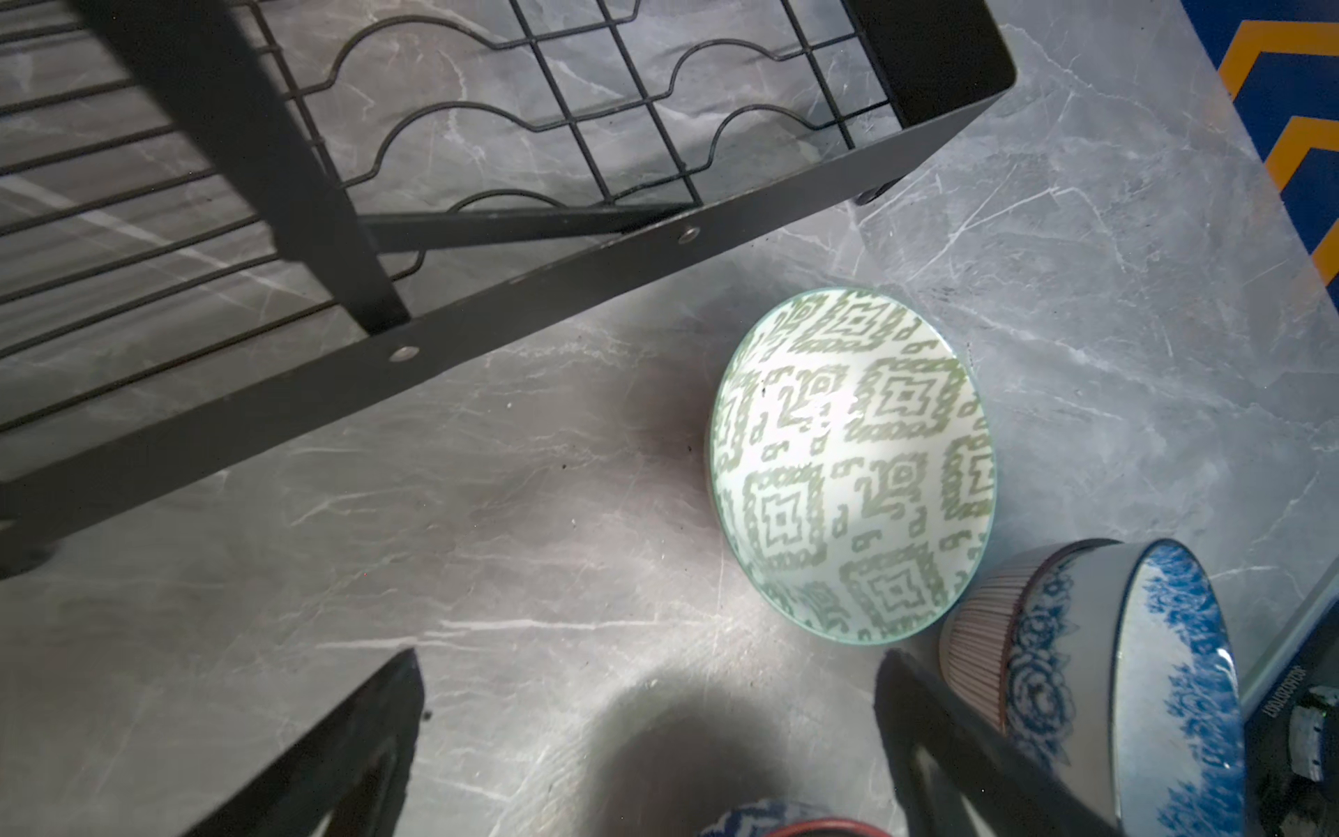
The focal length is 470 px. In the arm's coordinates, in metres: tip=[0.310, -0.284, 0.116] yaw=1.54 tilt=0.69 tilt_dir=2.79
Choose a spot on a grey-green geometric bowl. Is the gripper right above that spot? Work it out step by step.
Grey-green geometric bowl: pixel (848, 440)
Going straight down, the gripper lands at: (585, 589)
Gap right in the picture ≈ 0.121 m
Gap up in the picture ≈ 0.058 m
Picture right, in the arm's axes = (cos(yaw), sin(yaw)) = (cos(1.54), sin(1.54)) = (0.031, 1.000)
Picture up, in the arm's axes = (-sin(yaw), cos(yaw)) = (-1.000, 0.031)
Move = gap right × picture right + gap up × picture up = 0.121 × (0.031, 1.000) + 0.058 × (-1.000, 0.031) = (-0.054, 0.123) m
Goal = tip + move = (0.310, -0.284) + (-0.054, 0.123) = (0.256, -0.161) m
Distance to move = √((-0.054)² + 0.123²) = 0.134 m
Lined up (within 0.02 m)? 0.134 ≥ 0.02, so no
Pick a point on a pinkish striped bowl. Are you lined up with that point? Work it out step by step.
Pinkish striped bowl: pixel (973, 640)
Going straight down, the gripper lands at: (585, 589)
Gap right in the picture ≈ 0.148 m
Gap up in the picture ≈ -0.018 m
Picture right, in the arm's axes = (cos(yaw), sin(yaw)) = (cos(1.54), sin(1.54)) = (0.031, 1.000)
Picture up, in the arm's axes = (-sin(yaw), cos(yaw)) = (-1.000, 0.031)
Move = gap right × picture right + gap up × picture up = 0.148 × (0.031, 1.000) + (-0.018) × (-1.000, 0.031) = (0.023, 0.147) m
Goal = tip + move = (0.310, -0.284) + (0.023, 0.147) = (0.333, -0.137) m
Distance to move = √(0.023² + 0.147²) = 0.149 m
Lined up (within 0.02 m)? 0.149 ≥ 0.02, so no
